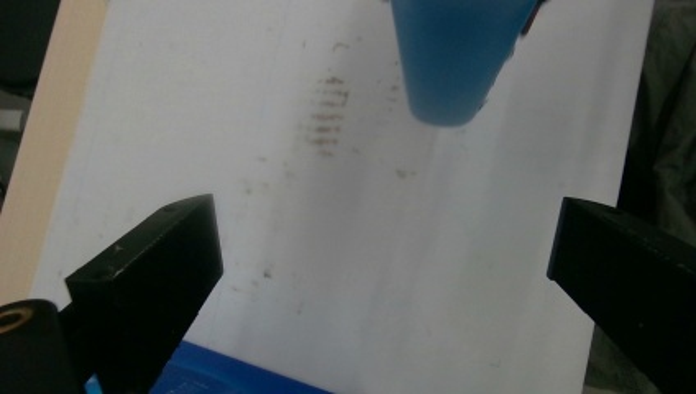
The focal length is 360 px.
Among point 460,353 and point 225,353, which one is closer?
point 460,353

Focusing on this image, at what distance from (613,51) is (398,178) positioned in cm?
19.6

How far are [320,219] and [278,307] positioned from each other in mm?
85

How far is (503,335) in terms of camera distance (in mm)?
272

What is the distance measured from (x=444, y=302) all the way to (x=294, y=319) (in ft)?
0.412

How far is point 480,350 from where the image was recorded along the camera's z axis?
0.274 metres

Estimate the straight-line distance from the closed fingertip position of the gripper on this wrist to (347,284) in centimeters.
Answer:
19.7

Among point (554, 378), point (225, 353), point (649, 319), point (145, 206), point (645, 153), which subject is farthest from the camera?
point (645, 153)

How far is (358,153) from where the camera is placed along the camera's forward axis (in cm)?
30.9

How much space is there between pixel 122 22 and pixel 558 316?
495 millimetres

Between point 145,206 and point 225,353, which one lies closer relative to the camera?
point 225,353

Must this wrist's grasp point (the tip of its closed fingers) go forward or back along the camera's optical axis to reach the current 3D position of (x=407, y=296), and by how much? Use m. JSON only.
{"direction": "forward", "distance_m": 0.175}

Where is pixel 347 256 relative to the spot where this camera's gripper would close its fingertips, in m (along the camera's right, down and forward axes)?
(-0.011, 0.043, 0.188)

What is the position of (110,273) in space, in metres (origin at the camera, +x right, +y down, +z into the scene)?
(-0.040, 0.013, 0.060)

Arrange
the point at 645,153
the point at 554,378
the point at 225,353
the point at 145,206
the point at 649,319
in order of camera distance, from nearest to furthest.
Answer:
the point at 649,319
the point at 554,378
the point at 225,353
the point at 145,206
the point at 645,153

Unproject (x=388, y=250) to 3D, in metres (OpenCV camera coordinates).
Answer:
(0.033, 0.044, 0.295)

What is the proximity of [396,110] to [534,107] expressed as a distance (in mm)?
111

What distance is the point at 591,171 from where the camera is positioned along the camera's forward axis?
273 mm

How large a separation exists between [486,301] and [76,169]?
41.5cm

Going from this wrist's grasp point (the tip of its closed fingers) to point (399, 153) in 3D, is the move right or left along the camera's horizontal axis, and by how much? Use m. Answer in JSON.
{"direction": "right", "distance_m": 0.034}

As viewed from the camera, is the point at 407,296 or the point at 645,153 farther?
the point at 645,153

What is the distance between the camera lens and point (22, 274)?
1.214ft

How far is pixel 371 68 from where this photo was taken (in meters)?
0.315

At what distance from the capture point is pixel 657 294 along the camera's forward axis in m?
0.060

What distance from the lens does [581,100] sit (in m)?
0.280

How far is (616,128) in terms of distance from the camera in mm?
273

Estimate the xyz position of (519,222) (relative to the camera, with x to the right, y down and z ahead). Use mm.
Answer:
(134, 20, 279)
